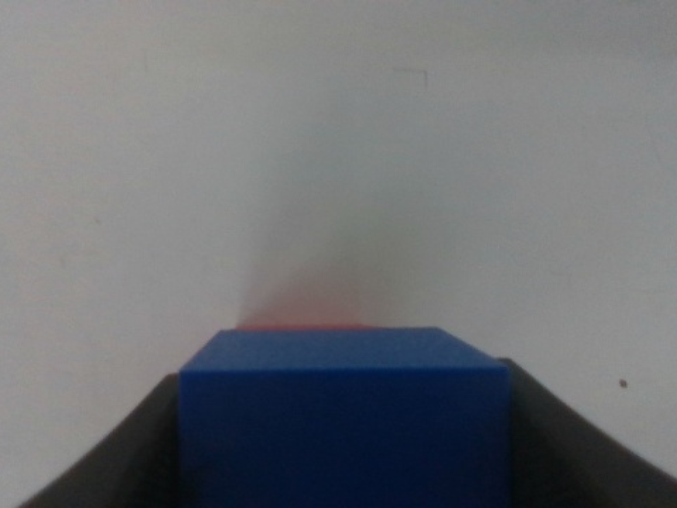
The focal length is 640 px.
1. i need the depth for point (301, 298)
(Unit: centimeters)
25.0 centimeters from the camera.
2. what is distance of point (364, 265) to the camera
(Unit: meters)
Approximately 0.254 meters.
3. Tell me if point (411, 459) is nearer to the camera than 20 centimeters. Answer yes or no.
Yes.
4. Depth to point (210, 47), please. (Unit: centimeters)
I'd estimate 25.8 centimeters.
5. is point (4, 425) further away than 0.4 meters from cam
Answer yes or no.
No.
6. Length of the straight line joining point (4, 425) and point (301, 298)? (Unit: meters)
Roughly 0.119 meters.
